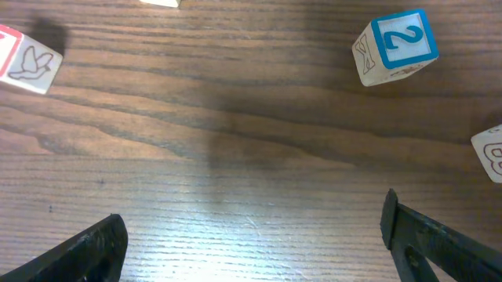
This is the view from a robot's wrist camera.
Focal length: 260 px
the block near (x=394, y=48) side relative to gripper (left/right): Right.
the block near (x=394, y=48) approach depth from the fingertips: 7.2 cm.
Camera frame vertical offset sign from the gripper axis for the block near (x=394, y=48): Up.
